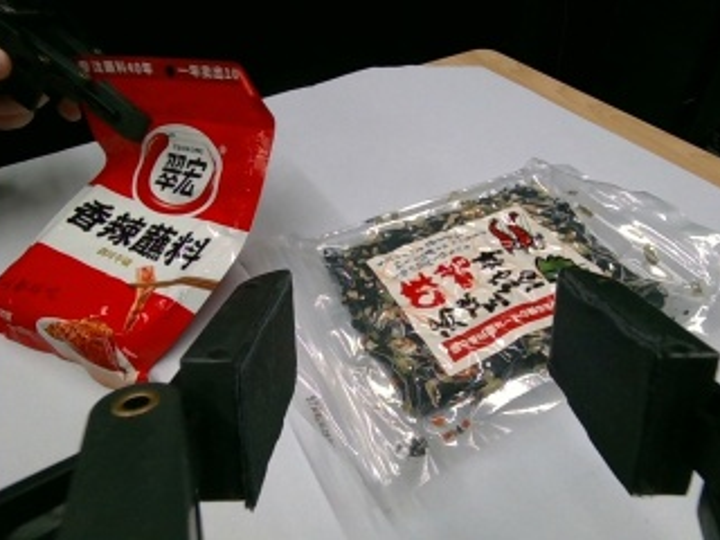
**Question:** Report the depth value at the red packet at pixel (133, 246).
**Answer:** 31.8 centimeters

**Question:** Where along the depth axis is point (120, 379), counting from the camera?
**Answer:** 27.1 centimeters

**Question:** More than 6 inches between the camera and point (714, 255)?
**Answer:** Yes

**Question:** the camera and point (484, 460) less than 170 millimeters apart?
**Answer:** No

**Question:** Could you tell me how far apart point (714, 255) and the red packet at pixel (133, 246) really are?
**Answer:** 35.7 centimeters

